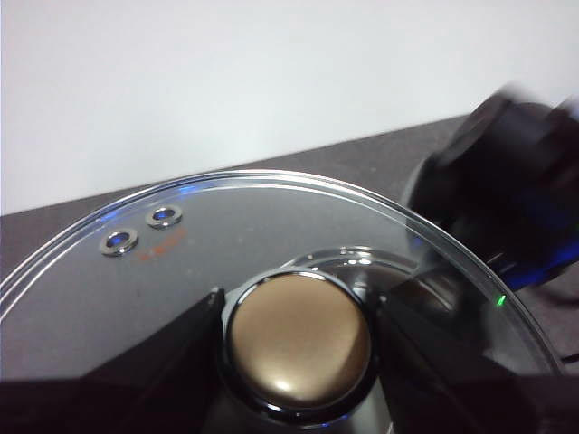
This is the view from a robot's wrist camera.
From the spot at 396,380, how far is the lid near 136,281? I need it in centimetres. 10.8 centimetres
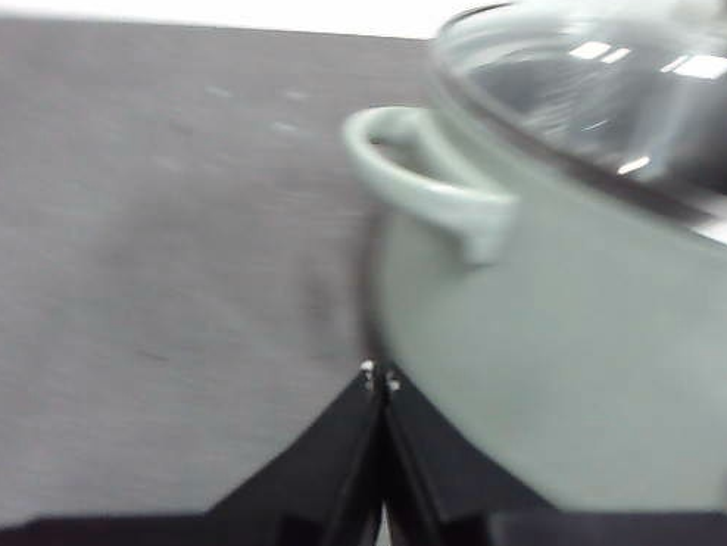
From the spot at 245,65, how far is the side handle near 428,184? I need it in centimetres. 46.2 centimetres
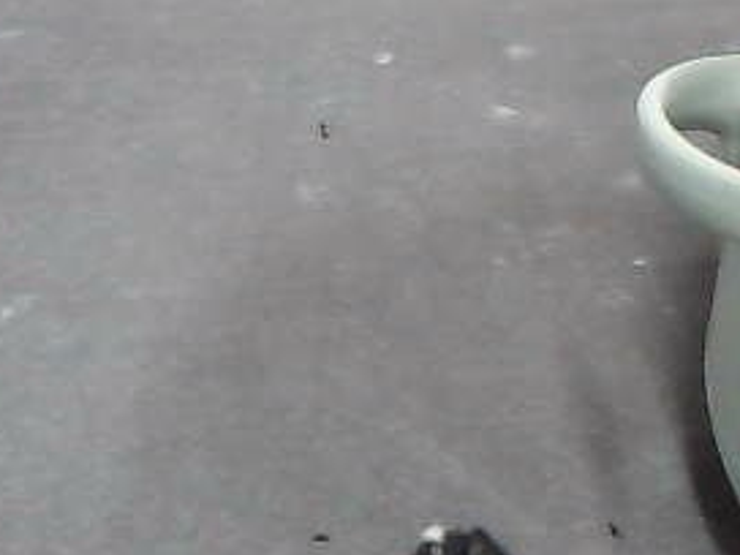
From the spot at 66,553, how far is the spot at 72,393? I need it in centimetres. 6.5 centimetres
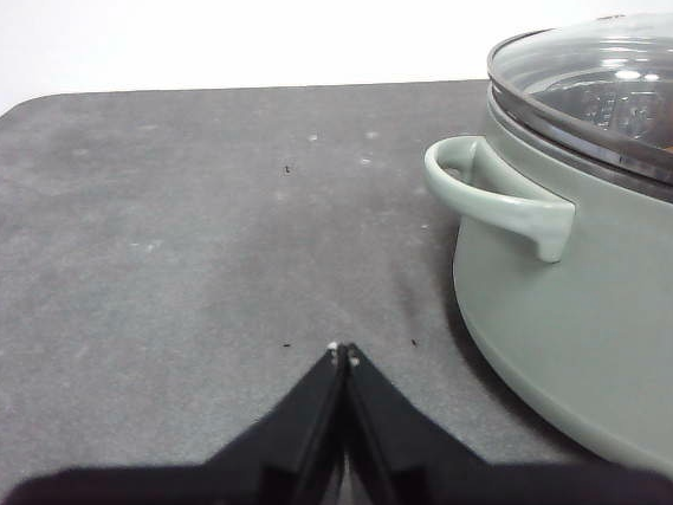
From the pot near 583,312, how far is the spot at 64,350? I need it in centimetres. 26.4 centimetres
